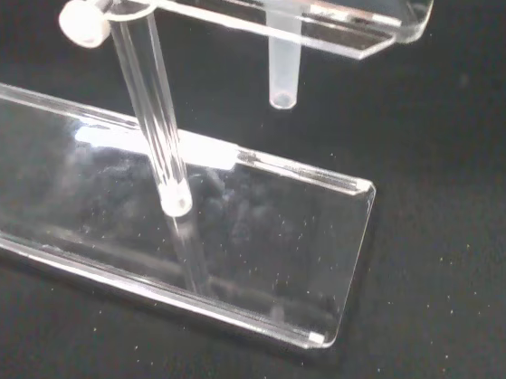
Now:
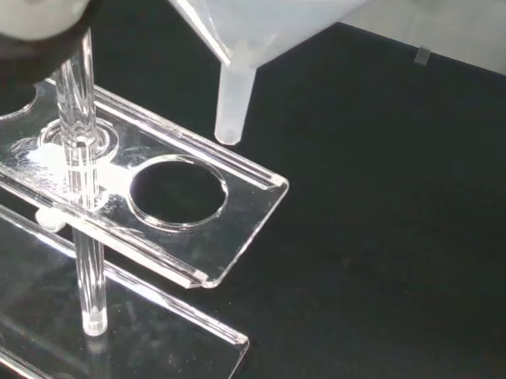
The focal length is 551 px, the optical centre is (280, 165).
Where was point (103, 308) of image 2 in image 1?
[183, 179]
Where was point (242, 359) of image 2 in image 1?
[371, 210]
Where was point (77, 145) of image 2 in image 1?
out of view
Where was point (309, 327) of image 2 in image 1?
[443, 156]
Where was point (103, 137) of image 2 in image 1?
out of view
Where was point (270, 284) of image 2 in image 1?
[377, 116]
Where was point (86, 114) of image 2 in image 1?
out of view
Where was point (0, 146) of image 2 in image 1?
out of view
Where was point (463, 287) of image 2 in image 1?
out of view
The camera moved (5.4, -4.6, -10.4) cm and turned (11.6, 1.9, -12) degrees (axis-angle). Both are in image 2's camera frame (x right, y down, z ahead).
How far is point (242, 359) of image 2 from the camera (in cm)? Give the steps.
In image 1: (371, 210)
Lens distortion: small
Corrected for the turn = (371, 210) rotated by (-11.6, -1.9, 12) degrees = (332, 342)
Parallax in x = 332 - 242 = 90 px
Pixels from centre = 332 - 280 = 52 px
Depth = (focal length · move right - pixels from centre · move ahead) / parallax = (551 · 5.4 - 52 · (-10.4)) / 90 = (2975.4 - (-540.8)) / 90 = 3516.2 / 90 = 39.1 cm
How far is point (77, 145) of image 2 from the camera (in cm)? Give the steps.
In image 1: out of view, so can't triangulate
Estimated depth ≈ 25.4 cm
